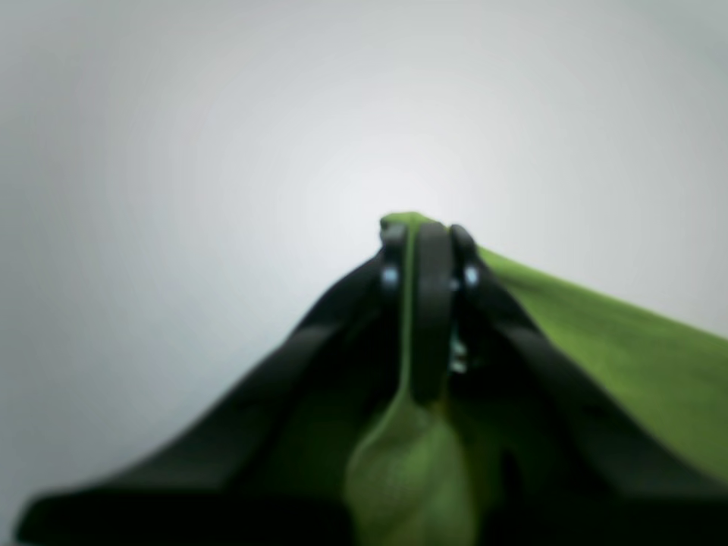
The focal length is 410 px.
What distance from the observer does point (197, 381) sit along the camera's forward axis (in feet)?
0.476

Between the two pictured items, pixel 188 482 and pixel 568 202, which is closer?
pixel 188 482

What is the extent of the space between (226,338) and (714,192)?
18.5 cm

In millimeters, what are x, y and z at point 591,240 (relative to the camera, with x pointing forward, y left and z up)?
(141, -83, 12)

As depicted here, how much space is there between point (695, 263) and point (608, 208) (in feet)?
0.125

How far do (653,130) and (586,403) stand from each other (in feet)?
0.442

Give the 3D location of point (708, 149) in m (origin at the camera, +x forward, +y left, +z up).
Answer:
(0.140, -0.131, 0.047)

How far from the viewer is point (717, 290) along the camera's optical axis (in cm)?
13.6

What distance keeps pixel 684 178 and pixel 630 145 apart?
2.4 centimetres

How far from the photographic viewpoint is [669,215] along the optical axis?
0.457 ft

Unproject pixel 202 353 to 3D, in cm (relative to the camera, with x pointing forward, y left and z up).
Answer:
(14.6, 5.3, -2.7)

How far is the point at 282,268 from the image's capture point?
147 mm

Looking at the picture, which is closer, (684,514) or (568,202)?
(684,514)

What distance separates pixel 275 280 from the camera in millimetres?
147

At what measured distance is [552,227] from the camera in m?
0.143

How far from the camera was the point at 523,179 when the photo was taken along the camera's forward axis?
14.5 centimetres

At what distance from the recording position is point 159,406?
14.5 cm

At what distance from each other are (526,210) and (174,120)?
5.08 inches

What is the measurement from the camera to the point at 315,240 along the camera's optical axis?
0.148 metres
